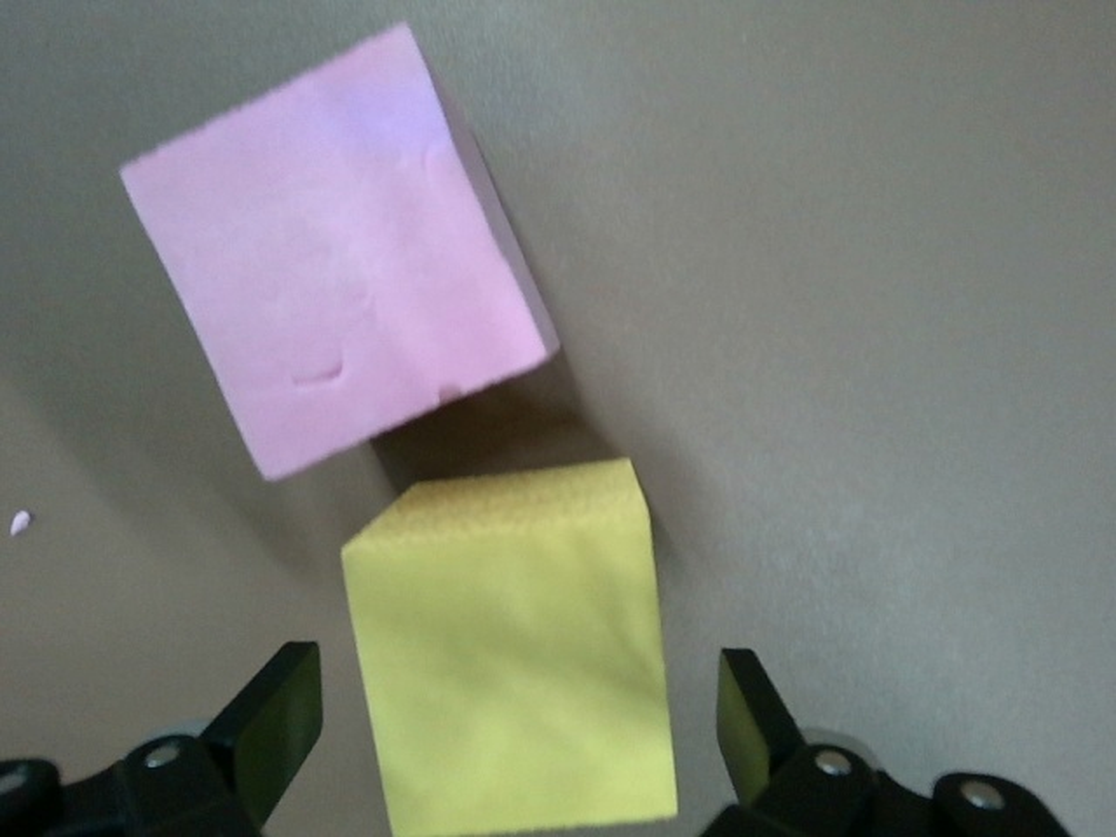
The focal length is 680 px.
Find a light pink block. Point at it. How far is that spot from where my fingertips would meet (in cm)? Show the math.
Where the fingertips would meet: pixel (521, 681), depth: about 16.4 cm
Light pink block: pixel (326, 225), depth: about 12.2 cm
Forward = object depth - fingertip depth = 12.2 - 16.4 = -4.2 cm
Right of the fingertips: about -3.3 cm
Down from the fingertips: about -9.9 cm
Total distance = sqrt(forward^2 + right^2 + down^2) = sqrt((-4.2)^2 + (-3.3)^2 + (-9.9)^2) = 11.2 cm
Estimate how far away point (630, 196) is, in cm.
17.4
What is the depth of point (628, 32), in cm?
16.9
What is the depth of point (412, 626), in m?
0.126
